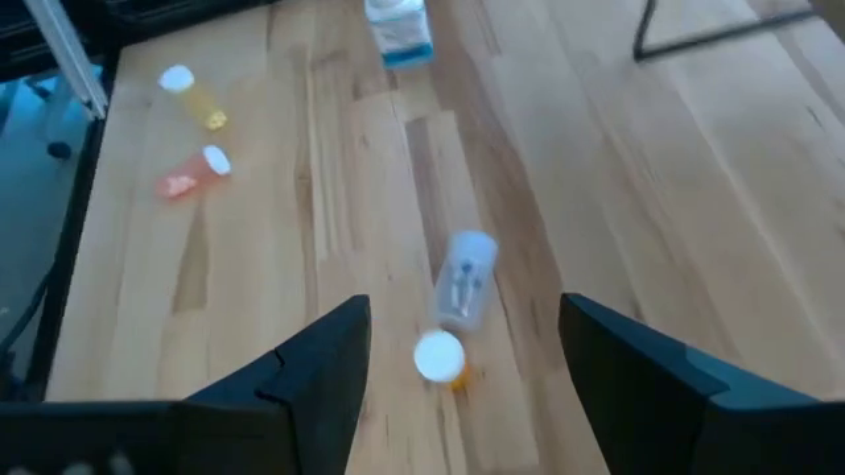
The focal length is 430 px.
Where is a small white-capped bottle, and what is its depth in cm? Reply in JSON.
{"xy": [177, 81], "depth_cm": 36.9}
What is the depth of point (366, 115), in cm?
38.7
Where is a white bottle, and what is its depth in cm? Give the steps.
Location: (403, 31)
Endpoints: (374, 36), (427, 25)
Apparent span = √((427 - 374)² + (36 - 25)²) = 54 px
True span ≈ 4.7 cm
Depth = focal length × true span / apparent span = 430 × 4.7 / 54 = 37.4 cm
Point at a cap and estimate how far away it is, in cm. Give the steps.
Location: (439, 351)
Endpoints: (439, 330), (439, 381)
Apparent span = 381 - 330 = 51 px
True span ≈ 2.7 cm
Depth = focal length × true span / apparent span = 430 × 2.7 / 51 = 22.8 cm
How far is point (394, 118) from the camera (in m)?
0.381
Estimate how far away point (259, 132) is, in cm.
40.2
